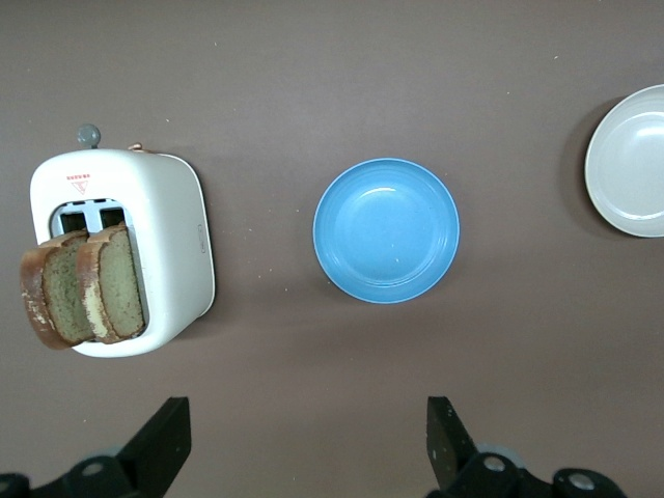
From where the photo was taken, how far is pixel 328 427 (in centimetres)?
61.9

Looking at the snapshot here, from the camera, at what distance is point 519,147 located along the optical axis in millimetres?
550

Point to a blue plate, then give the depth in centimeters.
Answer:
(386, 228), 56.3 centimeters

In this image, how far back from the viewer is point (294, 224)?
1.870ft

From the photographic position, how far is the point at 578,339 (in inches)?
23.30

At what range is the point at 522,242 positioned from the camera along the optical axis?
570 mm

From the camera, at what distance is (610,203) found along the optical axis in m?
0.550

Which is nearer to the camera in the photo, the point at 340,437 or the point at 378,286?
the point at 378,286

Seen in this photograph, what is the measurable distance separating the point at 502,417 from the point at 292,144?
514 mm

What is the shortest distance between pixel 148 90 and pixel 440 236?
0.445m

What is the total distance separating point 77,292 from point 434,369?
1.554 ft

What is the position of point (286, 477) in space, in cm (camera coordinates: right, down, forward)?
(-7.7, 35.6, 63.3)

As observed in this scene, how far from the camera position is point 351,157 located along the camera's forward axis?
0.554 meters

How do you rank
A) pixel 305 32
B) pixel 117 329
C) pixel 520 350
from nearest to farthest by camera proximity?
pixel 117 329 → pixel 305 32 → pixel 520 350

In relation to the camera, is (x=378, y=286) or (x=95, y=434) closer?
(x=378, y=286)

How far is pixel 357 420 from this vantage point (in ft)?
2.021

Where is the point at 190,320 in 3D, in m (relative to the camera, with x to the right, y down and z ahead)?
(-0.179, 0.082, 0.495)

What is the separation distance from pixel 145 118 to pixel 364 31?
0.319 m
